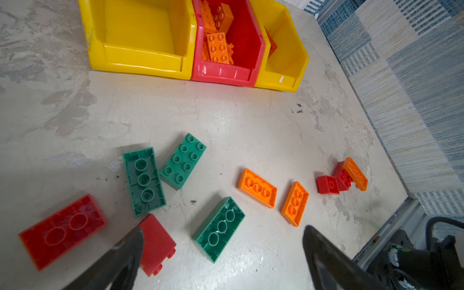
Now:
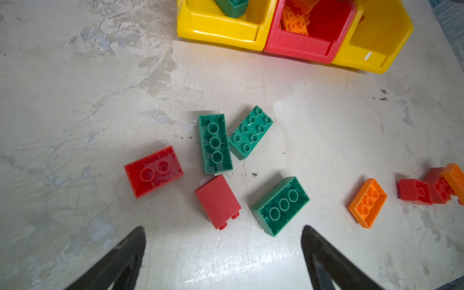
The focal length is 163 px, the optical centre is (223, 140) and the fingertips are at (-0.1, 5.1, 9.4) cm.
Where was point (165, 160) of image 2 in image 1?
[80, 212]
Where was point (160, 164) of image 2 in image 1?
[74, 219]
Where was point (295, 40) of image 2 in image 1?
[219, 69]
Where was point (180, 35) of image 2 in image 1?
[95, 67]
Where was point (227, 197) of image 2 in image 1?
[160, 237]
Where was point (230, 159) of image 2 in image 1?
[163, 194]
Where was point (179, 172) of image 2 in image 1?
[101, 223]
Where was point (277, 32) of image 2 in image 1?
[201, 63]
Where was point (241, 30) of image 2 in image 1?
[165, 61]
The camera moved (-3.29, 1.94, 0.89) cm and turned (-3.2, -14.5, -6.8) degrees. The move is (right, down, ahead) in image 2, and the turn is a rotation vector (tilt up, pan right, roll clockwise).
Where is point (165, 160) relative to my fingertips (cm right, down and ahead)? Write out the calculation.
In image 1: (80, 212)
Lens distortion: small
Without the rotation = (80, 212) rotated by (3.2, 14.5, 6.8) degrees = (137, 179)
Shift in x = 137 - 165 = -28 px
Pixels from centre = 137 - 223 = -86 px
Depth = (focal length × move right - pixels from centre × move ahead) / shift = (163 × (-3.29) - (-86) × 0.89) / (-28) = (-536.27 - (-76.54)) / (-28) = -459.73 / (-28) = 16.4 cm
Right of the camera = (x - centre x) × depth / focal length = (165 - 223) × 16.4 / 163 = -5.8 cm
Down from the camera = (y - centre y) × depth / focal length = (160 - 140) × 16.4 / 163 = 2.0 cm
From the fingertips = (right, down, depth) - fingertips = (-5.8, 2.0, 16.4) - (-0.1, 5.1, 9.4) = (-5.7, -3.1, 7.0) cm
Between the fingers? no
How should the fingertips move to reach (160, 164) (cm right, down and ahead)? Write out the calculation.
In image 1: (74, 219)
Lens distortion: small
Without the rotation = (74, 219) rotated by (3.2, 14.5, 6.8) degrees = (133, 183)
Shift in x = 133 - 160 = -27 px
Pixels from centre = 133 - 223 = -90 px
Depth = (focal length × move right - pixels from centre × move ahead) / shift = (163 × (-3.29) - (-90) × 0.89) / (-27) = (-536.27 - (-80.1)) / (-27) = -456.17 / (-27) = 16.9 cm
Right of the camera = (x - centre x) × depth / focal length = (160 - 223) × 16.9 / 163 = -6.5 cm
Down from the camera = (y - centre y) × depth / focal length = (164 - 140) × 16.9 / 163 = 2.5 cm
From the fingertips = (right, down, depth) - fingertips = (-6.5, 2.5, 16.9) - (-0.1, 5.1, 9.4) = (-6.4, -2.6, 7.5) cm
Between the fingers? no
